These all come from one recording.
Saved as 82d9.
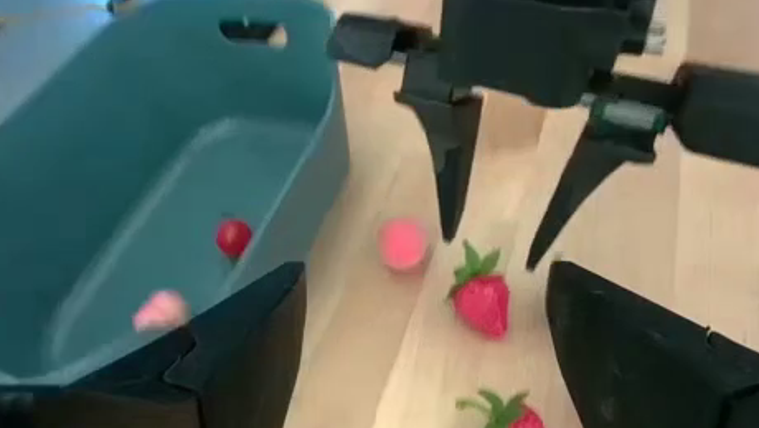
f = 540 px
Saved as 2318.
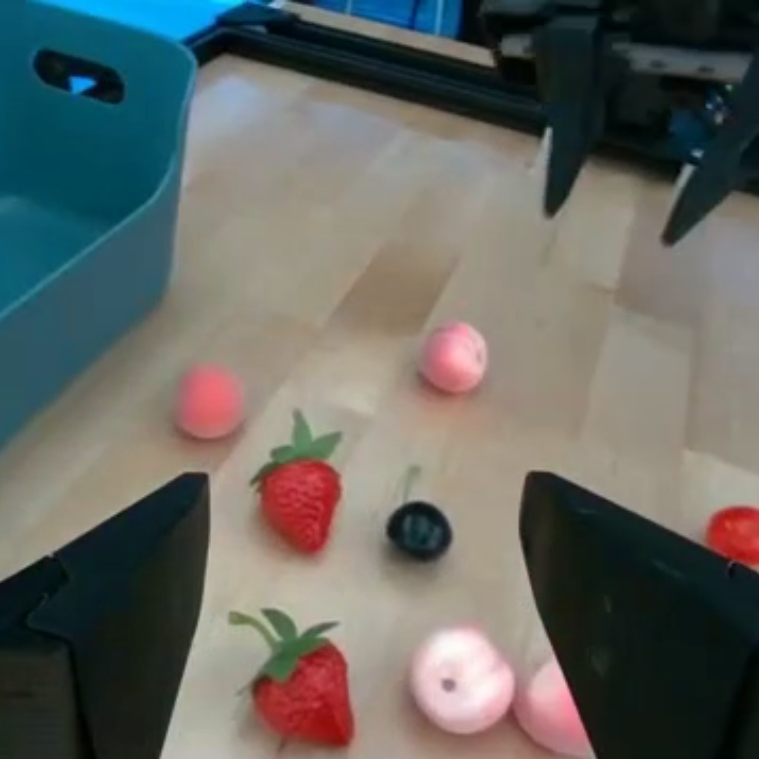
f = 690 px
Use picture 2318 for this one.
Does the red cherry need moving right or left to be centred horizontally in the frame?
Left
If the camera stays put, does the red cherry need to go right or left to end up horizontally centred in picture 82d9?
Right
